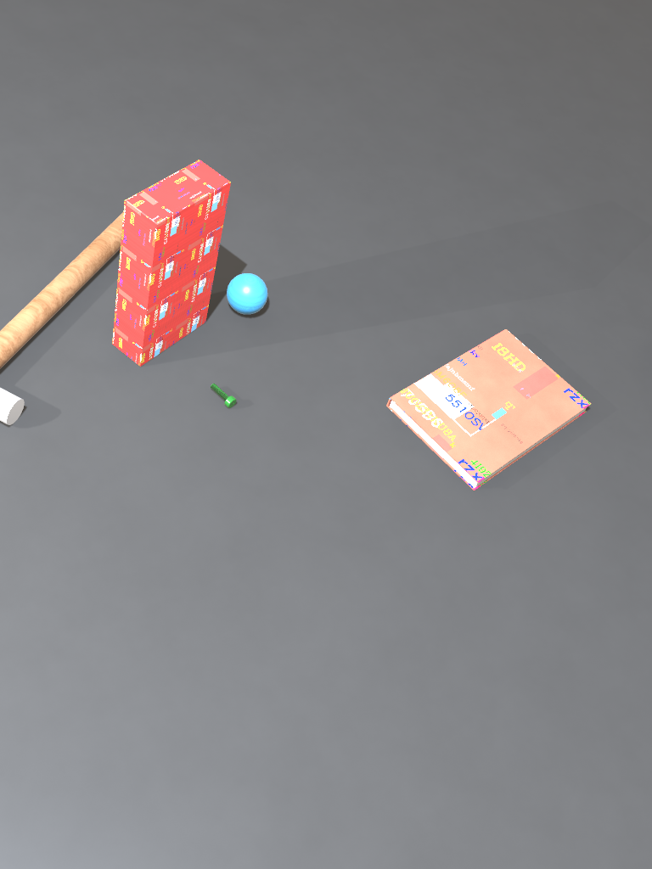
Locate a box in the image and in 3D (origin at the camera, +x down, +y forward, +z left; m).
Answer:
[168,260], at (-0.157, 0.972, 0.142)

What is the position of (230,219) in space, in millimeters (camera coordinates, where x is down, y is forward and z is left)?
(-244, 1223, 108)

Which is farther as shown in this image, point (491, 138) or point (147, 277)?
point (491, 138)

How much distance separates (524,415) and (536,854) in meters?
0.442

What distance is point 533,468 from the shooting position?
3.567 feet

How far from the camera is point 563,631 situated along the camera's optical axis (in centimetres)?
97.3

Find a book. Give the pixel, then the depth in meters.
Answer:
(488, 407), 1.106 meters

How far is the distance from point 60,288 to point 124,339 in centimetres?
8.6

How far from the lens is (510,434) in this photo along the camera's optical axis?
42.90 inches

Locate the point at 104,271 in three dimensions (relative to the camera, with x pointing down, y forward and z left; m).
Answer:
(-0.171, 1.131, 0.232)

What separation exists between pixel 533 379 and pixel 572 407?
5.1 centimetres

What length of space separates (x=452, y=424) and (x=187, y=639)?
1.170 feet

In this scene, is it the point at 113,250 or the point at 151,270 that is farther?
the point at 113,250

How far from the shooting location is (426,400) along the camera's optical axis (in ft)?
3.589

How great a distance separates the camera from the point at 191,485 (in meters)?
0.985

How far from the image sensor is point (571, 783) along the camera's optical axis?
2.896ft

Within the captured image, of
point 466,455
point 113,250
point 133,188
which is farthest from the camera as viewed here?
point 133,188

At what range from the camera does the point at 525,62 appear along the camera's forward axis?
157.2cm

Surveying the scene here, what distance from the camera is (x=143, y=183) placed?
4.032 ft
